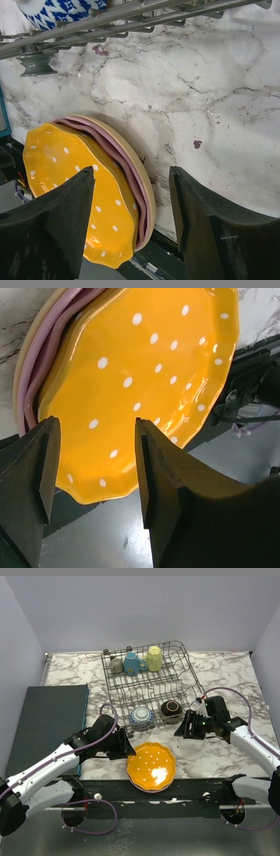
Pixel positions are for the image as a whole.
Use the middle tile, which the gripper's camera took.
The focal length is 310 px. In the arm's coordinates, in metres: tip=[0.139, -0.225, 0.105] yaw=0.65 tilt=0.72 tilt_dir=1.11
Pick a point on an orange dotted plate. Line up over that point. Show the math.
Orange dotted plate: pixel (148, 360)
Where the gripper would land: (58, 392)
Gap right in the picture ≈ 0.078 m
Gap up in the picture ≈ -0.009 m, after correcting for the viewing angle (in raw pixels, the point is above the landing spot)
Picture right, in the arm's axes = (cos(yaw), sin(yaw)) = (cos(0.65), sin(0.65)) = (0.796, 0.605)
Picture up, in the arm's axes = (-sin(yaw), cos(yaw)) = (-0.605, 0.796)
Move = gap right × picture right + gap up × picture up = 0.078 × (0.796, 0.605) + (-0.009) × (-0.605, 0.796) = (0.068, 0.040) m
New position = tip + move = (0.139, -0.225) + (0.068, 0.040) = (0.207, -0.185) m
Distance to move = √(0.068² + 0.040²) = 0.079 m
Lined up before the move (within 0.02 m)? 0.079 ≥ 0.02, so no
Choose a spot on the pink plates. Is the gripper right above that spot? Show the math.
Pink plates: pixel (50, 320)
Where the gripper would land: (58, 392)
Gap right in the picture ≈ 0.006 m, after correcting for the viewing angle (in raw pixels, the point is left of the landing spot)
Gap up in the picture ≈ 0.037 m
Picture right, in the arm's axes = (cos(yaw), sin(yaw)) = (cos(0.65), sin(0.65)) = (0.796, 0.605)
Picture up, in the arm's axes = (-sin(yaw), cos(yaw)) = (-0.605, 0.796)
Move = gap right × picture right + gap up × picture up = 0.006 × (0.796, 0.605) + 0.037 × (-0.605, 0.796) = (-0.018, 0.033) m
New position = tip + move = (0.139, -0.225) + (-0.018, 0.033) = (0.121, -0.192) m
Distance to move = √((-0.018)² + 0.033²) = 0.038 m
Lined up (within 0.02 m)? 0.038 ≥ 0.02, so no
